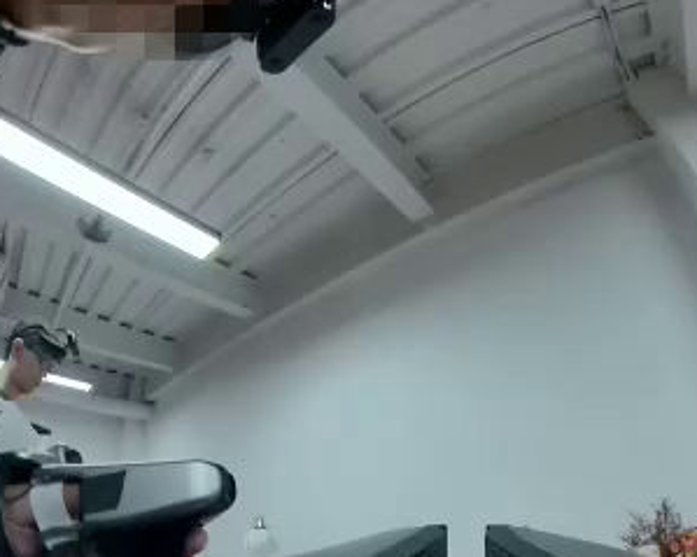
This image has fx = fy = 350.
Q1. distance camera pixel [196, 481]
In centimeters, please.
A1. 17.1 cm

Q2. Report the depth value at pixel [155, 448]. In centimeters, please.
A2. 411.0 cm

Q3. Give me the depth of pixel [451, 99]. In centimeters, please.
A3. 175.5 cm

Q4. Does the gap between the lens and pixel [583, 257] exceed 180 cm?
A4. no

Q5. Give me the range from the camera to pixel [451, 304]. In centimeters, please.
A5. 182.0 cm

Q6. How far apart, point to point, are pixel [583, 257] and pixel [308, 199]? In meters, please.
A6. 1.705 m

